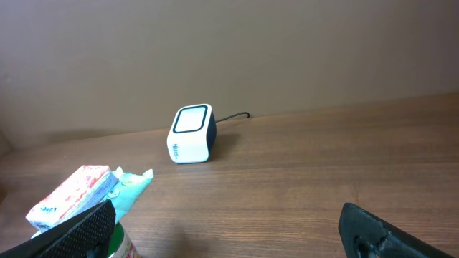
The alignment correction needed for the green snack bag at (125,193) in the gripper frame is 0.115 m to the left and 0.102 m down.
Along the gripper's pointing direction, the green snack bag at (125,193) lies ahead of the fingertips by 0.133 m.
